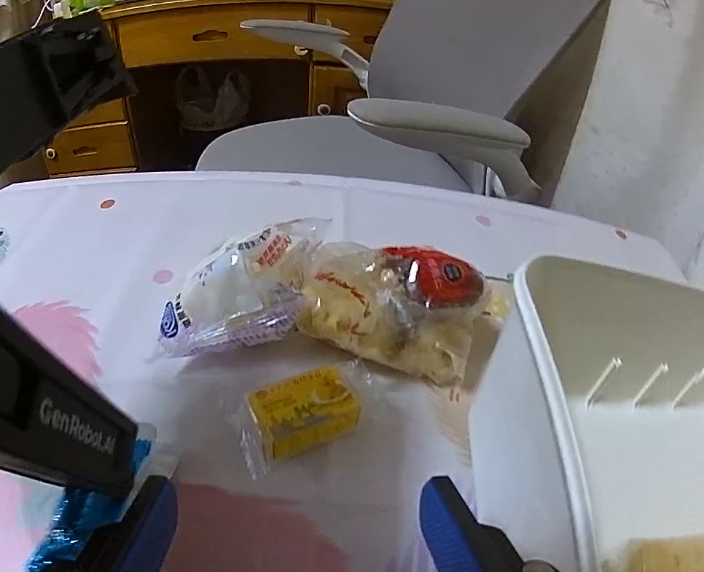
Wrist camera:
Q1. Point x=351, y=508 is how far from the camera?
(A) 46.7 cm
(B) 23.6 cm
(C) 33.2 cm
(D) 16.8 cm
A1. D

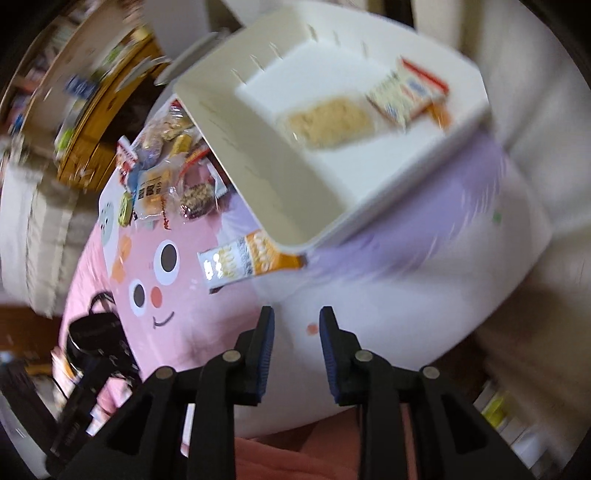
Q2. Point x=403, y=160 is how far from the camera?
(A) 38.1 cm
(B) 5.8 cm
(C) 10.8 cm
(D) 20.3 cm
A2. D

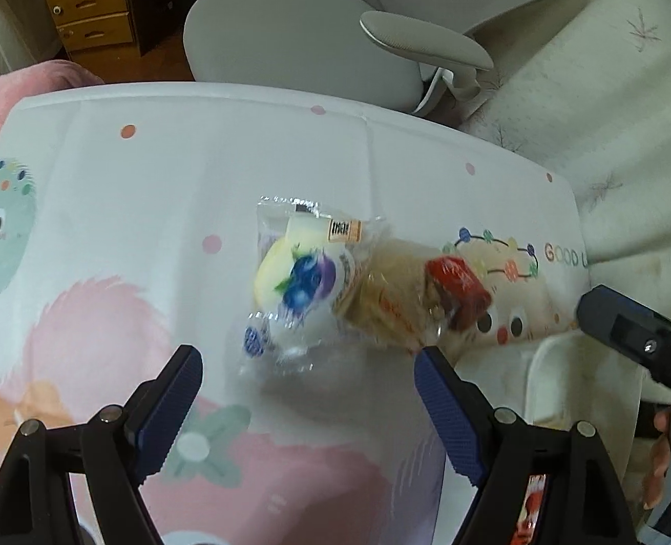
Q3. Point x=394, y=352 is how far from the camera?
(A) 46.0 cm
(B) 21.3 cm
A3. B

